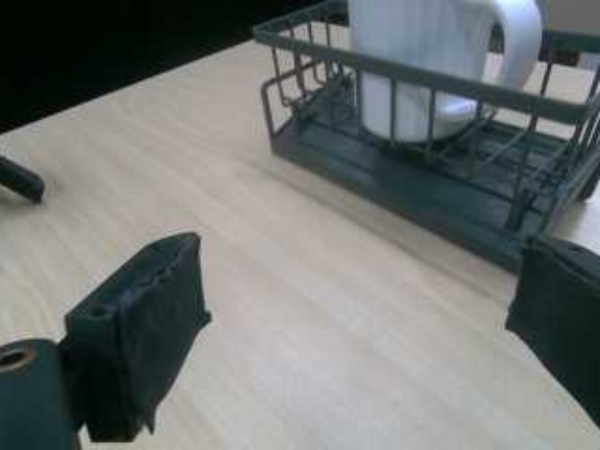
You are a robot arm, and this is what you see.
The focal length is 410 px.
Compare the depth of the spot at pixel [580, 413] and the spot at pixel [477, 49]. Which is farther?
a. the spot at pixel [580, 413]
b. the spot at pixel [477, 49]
b
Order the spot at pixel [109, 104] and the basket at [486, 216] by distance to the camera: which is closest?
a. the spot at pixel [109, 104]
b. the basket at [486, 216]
b
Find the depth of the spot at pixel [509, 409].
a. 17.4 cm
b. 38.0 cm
a
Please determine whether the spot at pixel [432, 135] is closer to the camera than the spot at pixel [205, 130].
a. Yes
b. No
a
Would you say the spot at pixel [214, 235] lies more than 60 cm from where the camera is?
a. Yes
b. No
b
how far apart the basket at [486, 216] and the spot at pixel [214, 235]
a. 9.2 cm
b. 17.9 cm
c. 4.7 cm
b
